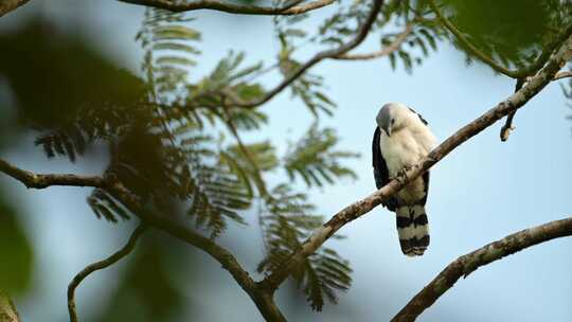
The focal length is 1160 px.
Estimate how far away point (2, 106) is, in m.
0.949
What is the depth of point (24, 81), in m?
0.947
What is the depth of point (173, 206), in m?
0.947
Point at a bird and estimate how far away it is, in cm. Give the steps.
Location: (398, 158)
Edges: (395, 103), (414, 255)
Apparent size = sqrt((414 - 395)^2 + (255 - 103)^2) = 153 px
Physical size ≈ 31.0 cm
Distance = focal length * physical size / apparent size = 1160 * 31.0 / 153 = 235.0 cm
